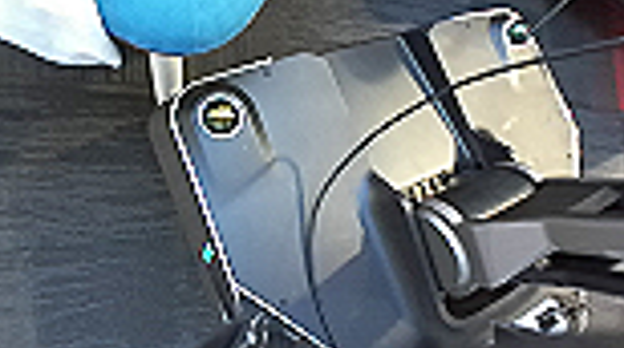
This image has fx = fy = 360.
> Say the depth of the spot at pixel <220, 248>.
~40.1 cm
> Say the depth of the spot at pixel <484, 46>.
~61.2 cm
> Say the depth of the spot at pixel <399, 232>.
~46.0 cm
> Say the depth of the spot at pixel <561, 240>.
~32.8 cm
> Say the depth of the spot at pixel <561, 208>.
~35.1 cm
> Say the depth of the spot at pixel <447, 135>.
~58.4 cm
